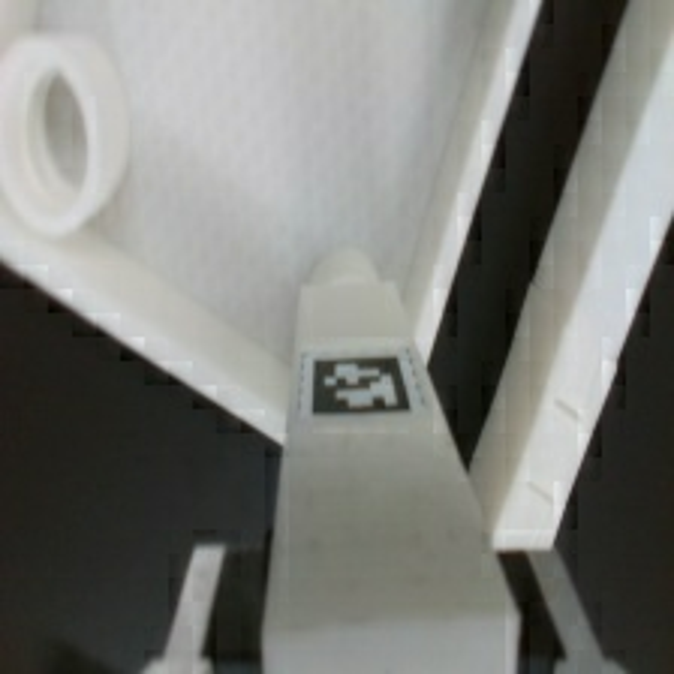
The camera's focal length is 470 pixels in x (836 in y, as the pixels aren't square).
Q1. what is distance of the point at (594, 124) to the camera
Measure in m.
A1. 0.177

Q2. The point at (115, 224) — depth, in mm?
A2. 177

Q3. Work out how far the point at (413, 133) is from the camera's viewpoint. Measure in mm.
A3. 177

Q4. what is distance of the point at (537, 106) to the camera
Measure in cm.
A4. 17.9

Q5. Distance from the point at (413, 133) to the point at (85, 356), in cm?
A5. 13.7

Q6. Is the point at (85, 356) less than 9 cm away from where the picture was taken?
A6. No

